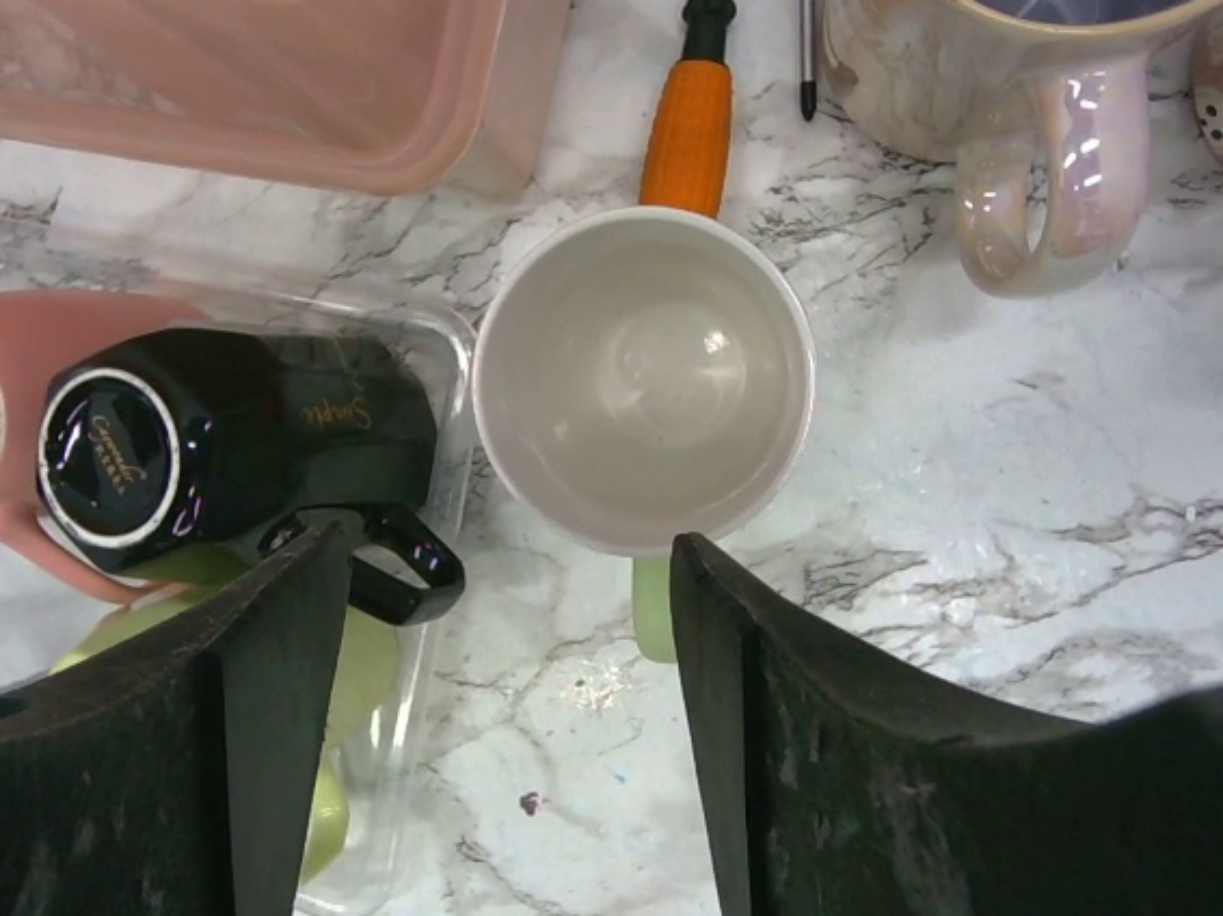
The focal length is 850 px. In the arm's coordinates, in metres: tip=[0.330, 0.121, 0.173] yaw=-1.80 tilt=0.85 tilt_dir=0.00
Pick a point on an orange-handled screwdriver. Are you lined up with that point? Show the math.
Orange-handled screwdriver: pixel (688, 152)
Spot straight below the gripper: (577, 512)
Offset right in the picture ≈ 0.022 m
Offset up in the picture ≈ 0.104 m
Picture right, in the arm's axes = (cos(yaw), sin(yaw)) = (cos(-1.80), sin(-1.80)) = (-0.227, -0.974)
Picture up, in the arm's axes = (-sin(yaw), cos(yaw)) = (0.974, -0.227)
Move = offset right · picture right + offset up · picture up = 0.022 · (-0.227, -0.974) + 0.104 · (0.974, -0.227) = (0.096, -0.045) m
Goal = tip + move = (0.330, 0.121) + (0.096, -0.045) = (0.426, 0.076) m
Distance to move = √(0.096² + (-0.045)²) = 0.106 m
Lined up (within 0.02 m)? 0.106 ≥ 0.02, so no
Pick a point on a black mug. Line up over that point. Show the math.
Black mug: pixel (197, 443)
Spot straight below the gripper: (577, 512)
Offset right in the picture ≈ -0.092 m
Offset up in the picture ≈ 0.017 m
Picture right, in the arm's axes = (cos(yaw), sin(yaw)) = (cos(-1.80), sin(-1.80)) = (-0.227, -0.974)
Picture up, in the arm's axes = (-sin(yaw), cos(yaw)) = (0.974, -0.227)
Move = offset right · picture right + offset up · picture up = -0.092 · (-0.227, -0.974) + 0.017 · (0.974, -0.227) = (0.037, 0.086) m
Goal = tip + move = (0.330, 0.121) + (0.037, 0.086) = (0.367, 0.207) m
Distance to move = √(0.037² + 0.086²) = 0.094 m
Lined up already (within 0.02 m)? 0.094 ≥ 0.02, so no
